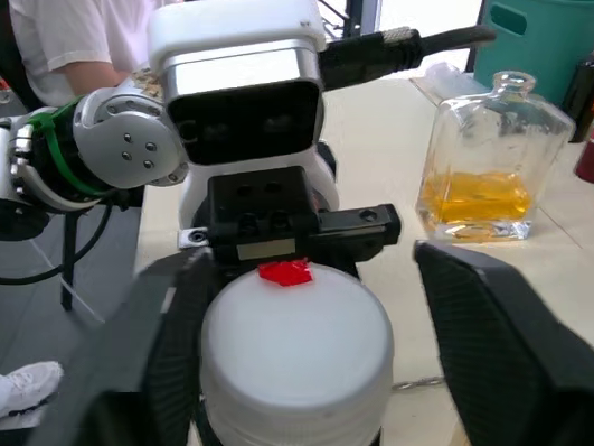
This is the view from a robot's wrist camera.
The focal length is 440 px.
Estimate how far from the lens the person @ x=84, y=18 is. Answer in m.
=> Approx. 0.804 m.
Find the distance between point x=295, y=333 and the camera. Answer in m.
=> Approx. 0.085 m.
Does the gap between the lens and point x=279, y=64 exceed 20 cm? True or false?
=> False.
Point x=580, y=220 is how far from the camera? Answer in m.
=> Approx. 0.430 m.
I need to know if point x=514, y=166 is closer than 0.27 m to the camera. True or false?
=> False.
